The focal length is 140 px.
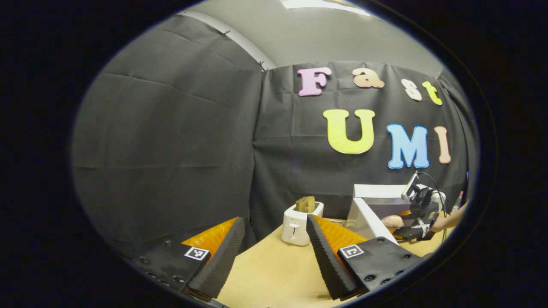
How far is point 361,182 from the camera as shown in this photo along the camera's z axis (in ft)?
2.252

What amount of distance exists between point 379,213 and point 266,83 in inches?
50.63

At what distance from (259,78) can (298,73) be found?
358 millimetres

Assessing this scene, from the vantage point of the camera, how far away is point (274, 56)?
201.6 cm

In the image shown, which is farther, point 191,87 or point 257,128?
point 257,128

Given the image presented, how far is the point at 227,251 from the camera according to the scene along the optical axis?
0.079m

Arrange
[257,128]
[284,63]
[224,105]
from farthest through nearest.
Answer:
1. [284,63]
2. [257,128]
3. [224,105]

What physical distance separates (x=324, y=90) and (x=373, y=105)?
391 millimetres

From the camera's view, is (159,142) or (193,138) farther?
(193,138)

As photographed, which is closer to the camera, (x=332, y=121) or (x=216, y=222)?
(x=216, y=222)

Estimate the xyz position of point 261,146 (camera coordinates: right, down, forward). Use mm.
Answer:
(-87, -86, 950)

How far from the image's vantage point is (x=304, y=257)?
1.221ft

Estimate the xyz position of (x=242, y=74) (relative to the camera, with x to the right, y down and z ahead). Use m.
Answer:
(-0.245, -0.742, 0.884)

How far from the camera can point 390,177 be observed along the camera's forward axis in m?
0.603

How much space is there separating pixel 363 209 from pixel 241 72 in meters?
1.204

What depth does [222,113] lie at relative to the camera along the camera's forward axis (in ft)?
2.428

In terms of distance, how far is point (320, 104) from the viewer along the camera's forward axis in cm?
85.4

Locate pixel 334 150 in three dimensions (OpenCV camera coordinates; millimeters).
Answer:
(365, -42, 772)

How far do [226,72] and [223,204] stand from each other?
38.56 inches

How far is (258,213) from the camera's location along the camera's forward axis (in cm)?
93.2

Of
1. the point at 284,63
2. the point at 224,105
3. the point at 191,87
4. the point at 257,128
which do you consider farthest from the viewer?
the point at 284,63

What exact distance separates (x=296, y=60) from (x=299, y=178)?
261.0 centimetres

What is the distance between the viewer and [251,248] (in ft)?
1.418
